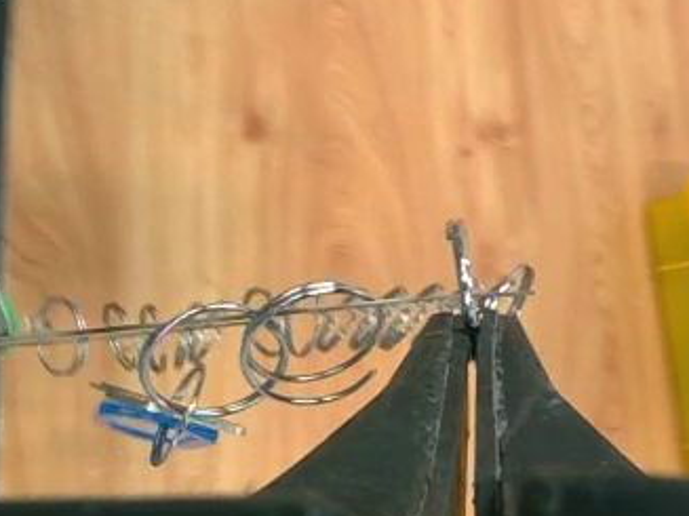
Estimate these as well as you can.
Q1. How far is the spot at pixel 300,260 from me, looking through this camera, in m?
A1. 0.464

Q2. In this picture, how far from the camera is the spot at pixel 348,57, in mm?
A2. 503

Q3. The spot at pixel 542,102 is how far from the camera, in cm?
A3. 59.1

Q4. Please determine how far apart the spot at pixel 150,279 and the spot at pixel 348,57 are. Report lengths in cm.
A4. 17.1

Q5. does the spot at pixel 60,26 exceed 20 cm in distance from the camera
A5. Yes

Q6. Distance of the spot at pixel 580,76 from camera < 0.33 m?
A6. No

